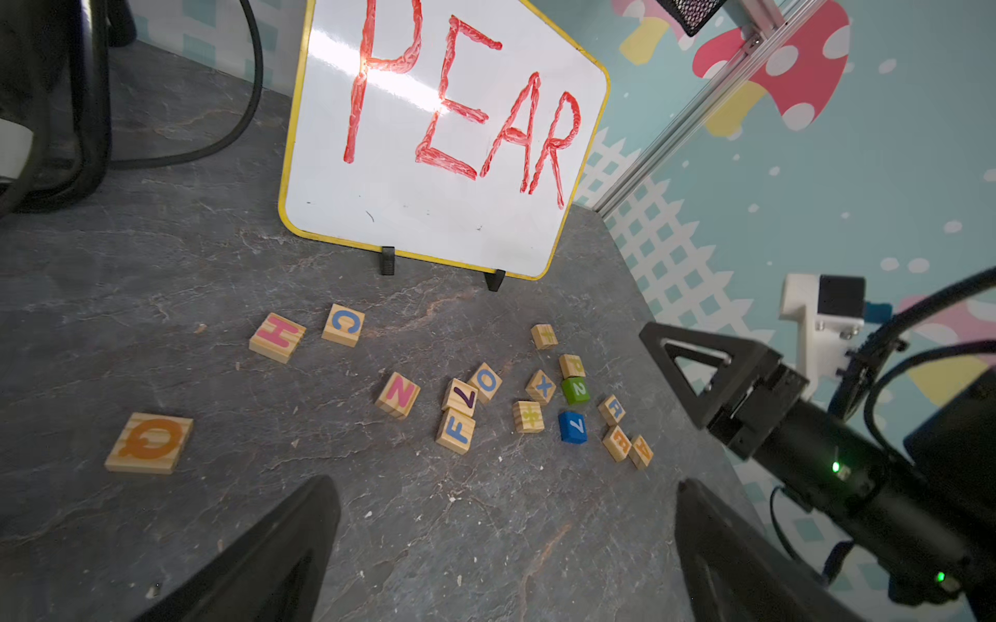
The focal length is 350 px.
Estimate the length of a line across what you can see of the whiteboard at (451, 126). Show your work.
True size ≈ 35.1 cm
Edges: (294, 97), (587, 151)
Size in the image = √((587 - 294)² + (151 - 97)²) = 298 px
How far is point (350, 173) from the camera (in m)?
0.338
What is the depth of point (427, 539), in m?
0.283
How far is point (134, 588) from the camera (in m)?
0.191
